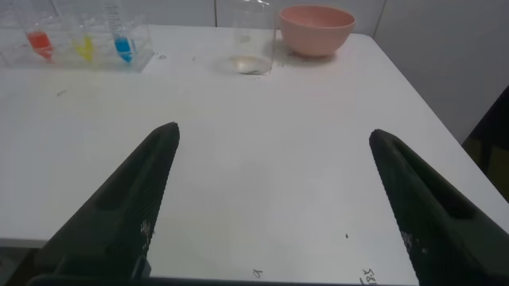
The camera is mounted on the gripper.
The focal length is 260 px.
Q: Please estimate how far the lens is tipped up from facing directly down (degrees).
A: About 48 deg
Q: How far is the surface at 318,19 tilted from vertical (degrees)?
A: About 23 deg
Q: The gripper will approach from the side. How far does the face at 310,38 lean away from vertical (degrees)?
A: About 18 deg
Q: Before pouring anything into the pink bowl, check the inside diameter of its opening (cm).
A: About 14.3 cm
